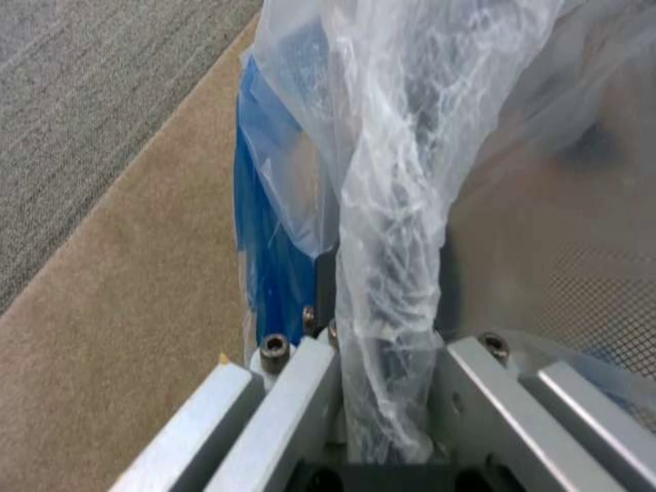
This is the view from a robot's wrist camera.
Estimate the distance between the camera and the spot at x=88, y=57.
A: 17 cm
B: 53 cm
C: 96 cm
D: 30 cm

B

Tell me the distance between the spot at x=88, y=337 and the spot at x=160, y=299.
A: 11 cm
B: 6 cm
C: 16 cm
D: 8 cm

D

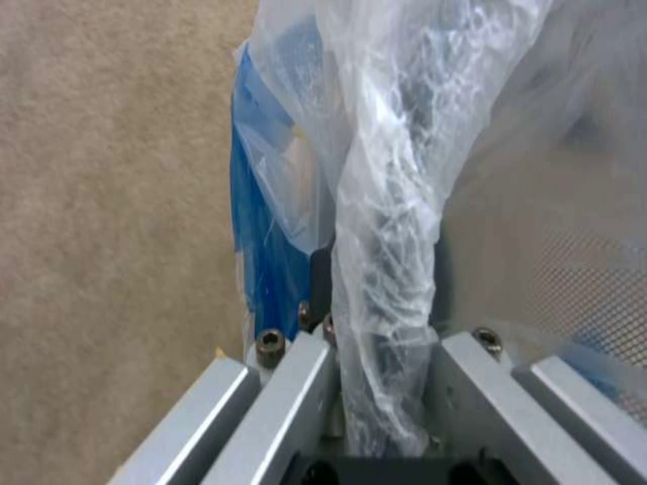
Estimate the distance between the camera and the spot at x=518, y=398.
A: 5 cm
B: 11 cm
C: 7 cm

C

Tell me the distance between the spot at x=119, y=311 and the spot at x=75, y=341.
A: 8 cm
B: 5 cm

B

